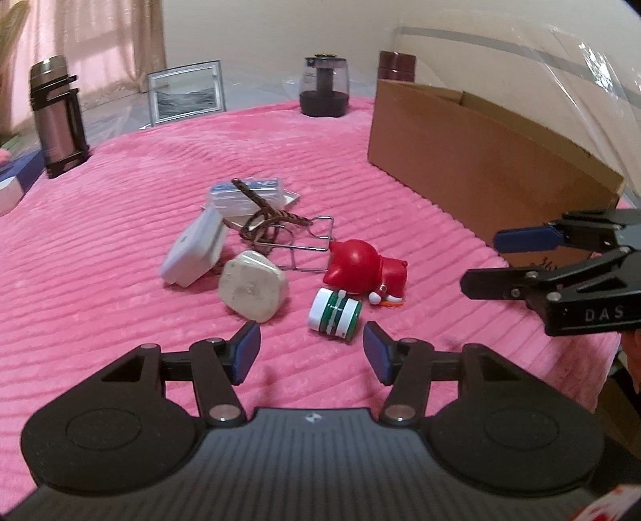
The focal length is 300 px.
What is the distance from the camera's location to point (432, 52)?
1.20m

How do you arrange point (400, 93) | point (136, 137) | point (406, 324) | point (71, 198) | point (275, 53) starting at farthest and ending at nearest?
point (275, 53) > point (136, 137) > point (71, 198) > point (400, 93) > point (406, 324)

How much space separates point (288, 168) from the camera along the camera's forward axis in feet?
1.39

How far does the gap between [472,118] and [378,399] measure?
272 millimetres

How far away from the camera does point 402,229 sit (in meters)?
0.32

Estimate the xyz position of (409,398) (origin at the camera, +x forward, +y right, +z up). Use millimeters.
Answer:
(66, 24, -36)

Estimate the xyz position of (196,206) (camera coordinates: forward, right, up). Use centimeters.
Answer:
(35.2, -14.5, 6.1)

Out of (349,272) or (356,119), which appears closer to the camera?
(349,272)

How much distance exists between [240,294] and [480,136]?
0.882 ft

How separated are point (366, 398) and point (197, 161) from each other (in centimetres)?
42.9

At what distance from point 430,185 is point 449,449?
33.9 cm

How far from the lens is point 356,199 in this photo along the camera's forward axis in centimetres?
35.8

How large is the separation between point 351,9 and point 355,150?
1317 millimetres

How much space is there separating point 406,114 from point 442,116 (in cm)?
6.0

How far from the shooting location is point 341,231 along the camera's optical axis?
0.31m

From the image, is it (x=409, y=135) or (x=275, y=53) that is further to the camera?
(x=275, y=53)

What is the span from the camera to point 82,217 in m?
0.34

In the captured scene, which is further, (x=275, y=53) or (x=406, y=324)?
(x=275, y=53)

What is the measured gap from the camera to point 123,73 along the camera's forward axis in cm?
142.8

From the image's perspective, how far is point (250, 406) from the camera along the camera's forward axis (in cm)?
16.8

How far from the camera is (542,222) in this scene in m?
0.22

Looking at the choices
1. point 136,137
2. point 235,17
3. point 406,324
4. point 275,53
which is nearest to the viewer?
point 406,324

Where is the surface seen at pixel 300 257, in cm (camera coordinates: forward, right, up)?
(28.1, -1.1, -0.2)
